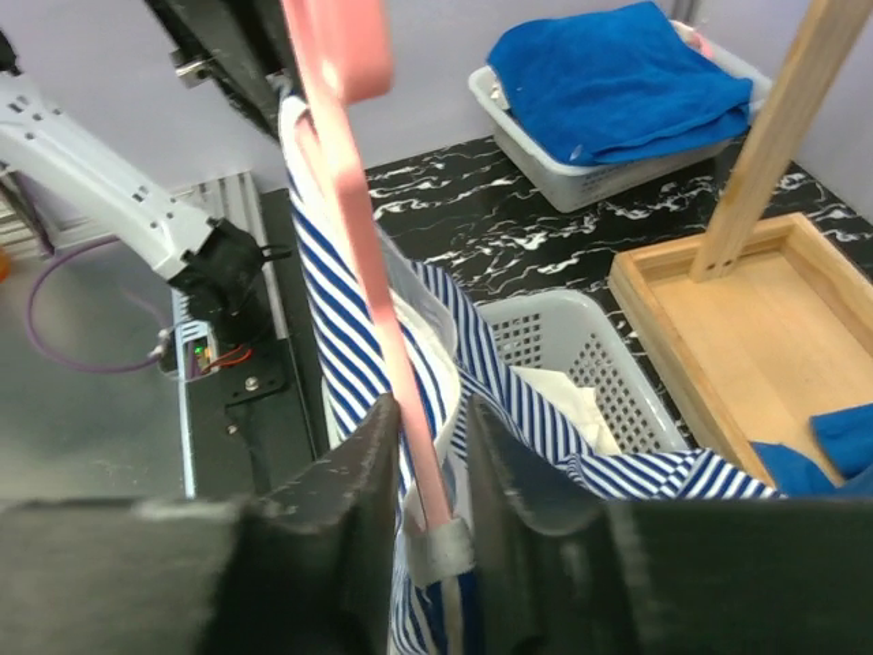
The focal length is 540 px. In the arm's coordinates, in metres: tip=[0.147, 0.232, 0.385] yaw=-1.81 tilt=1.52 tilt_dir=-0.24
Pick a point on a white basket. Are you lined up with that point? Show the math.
White basket: at (555, 330)
Spot straight below the gripper: (469, 623)
Gap right in the image ≈ 0.094 m
Gap up in the image ≈ 0.242 m
Image right, in the arm's axes = (cos(yaw), sin(yaw)) = (cos(-1.81), sin(-1.81)) = (-0.237, -0.972)
Image up, in the arm's axes = (-sin(yaw), cos(yaw)) = (0.972, -0.237)
Move = gap right × image right + gap up × image up = 0.094 × (-0.237, -0.972) + 0.242 × (0.972, -0.237) = (0.213, -0.149) m
New position = tip + move = (0.147, 0.232) + (0.213, -0.149) = (0.360, 0.083) m
Length of the move = √(0.213² + (-0.149)²) = 0.260 m
Lined up (within 0.02 m)? 0.260 ≥ 0.02, so no
